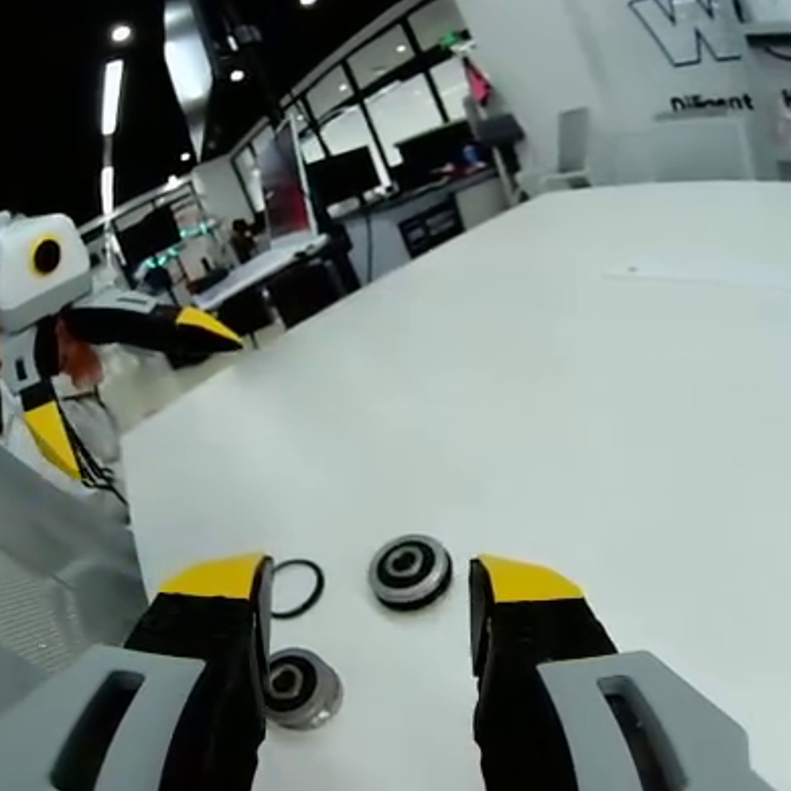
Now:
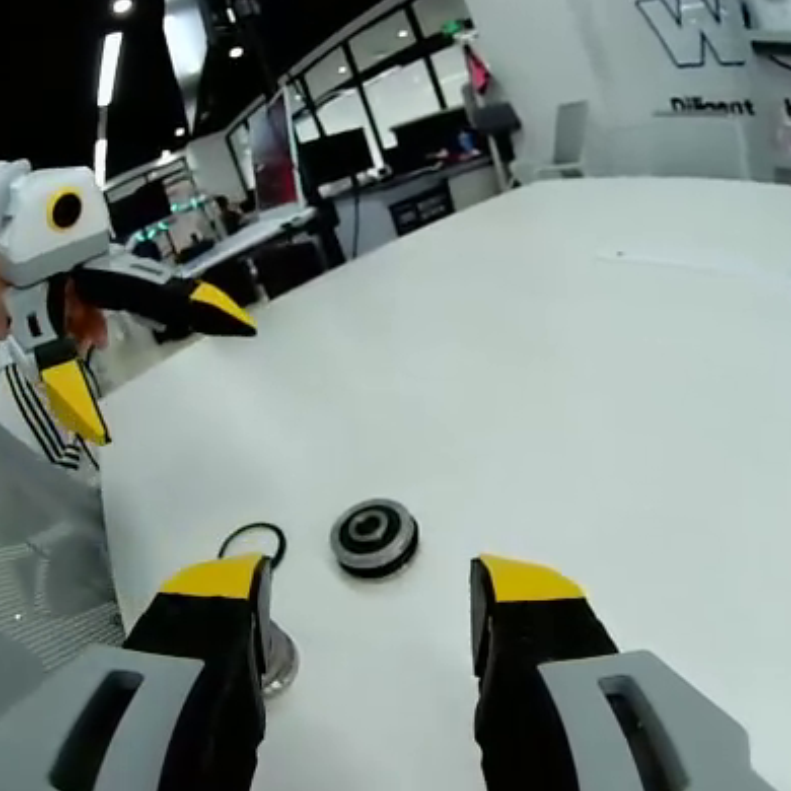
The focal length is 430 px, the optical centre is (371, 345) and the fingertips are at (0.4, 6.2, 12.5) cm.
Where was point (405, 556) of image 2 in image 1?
[440, 589]
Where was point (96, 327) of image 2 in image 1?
[90, 363]
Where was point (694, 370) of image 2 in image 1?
[707, 386]
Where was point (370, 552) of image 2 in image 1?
[406, 587]
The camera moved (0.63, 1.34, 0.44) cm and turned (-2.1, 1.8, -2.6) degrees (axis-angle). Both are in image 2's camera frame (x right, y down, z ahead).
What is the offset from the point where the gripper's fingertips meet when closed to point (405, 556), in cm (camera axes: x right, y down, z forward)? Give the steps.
Same point in image 1: (440, 589)
Lens distortion: too large to triangulate
Depth ≈ 18.0 cm
Right of the camera ≈ 1.5 cm
Down from the camera ≈ 9.7 cm
Offset = (right, down, depth) - fingertips = (1.5, 9.7, 18.0) - (0.4, 6.2, 12.5) = (1.1, 3.5, 5.5) cm
If I closed now, would that point be between the fingertips? no
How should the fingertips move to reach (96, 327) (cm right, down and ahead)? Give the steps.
Same point in image 1: (90, 363)
Lens distortion: too large to triangulate
Depth ≈ 27.0 cm
Right of the camera ≈ -20.3 cm
Down from the camera ≈ -1.3 cm
Offset = (right, down, depth) - fingertips = (-20.3, -1.3, 27.0) - (0.4, 6.2, 12.5) = (-20.7, -7.5, 14.5) cm
If I closed now, would that point be between the fingertips? no
